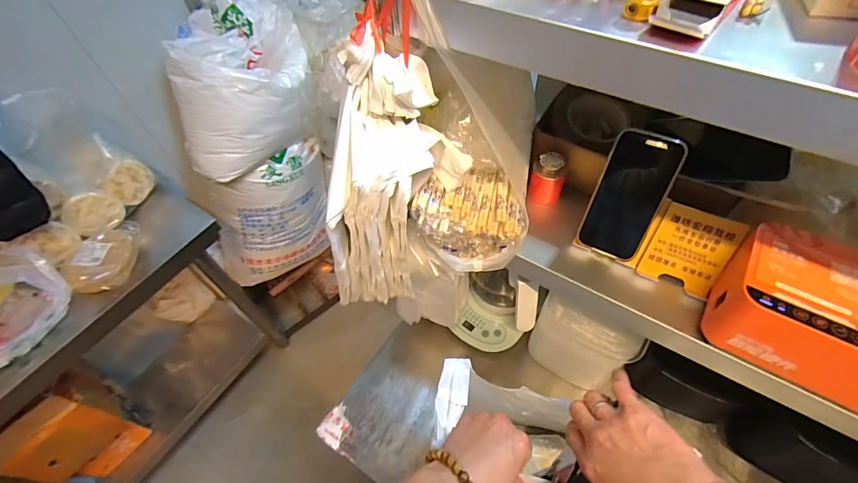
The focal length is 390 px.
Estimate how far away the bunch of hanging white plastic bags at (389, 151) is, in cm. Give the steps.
Edge pixels: (367, 30), (343, 303)
Real size: about 32.8 cm
Apparent size = sqrt((367 - 343)^2 + (303 - 30)^2) = 274 px
Distance = focal length * real size / apparent size = 390 * 32.8 / 274 = 46.7 cm
